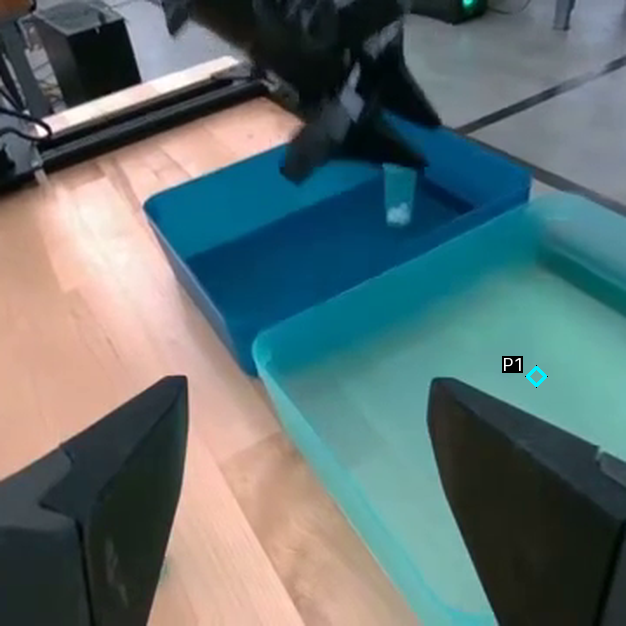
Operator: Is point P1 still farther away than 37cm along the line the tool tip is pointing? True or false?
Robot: false
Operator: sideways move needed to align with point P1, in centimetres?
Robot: 16.9cm right
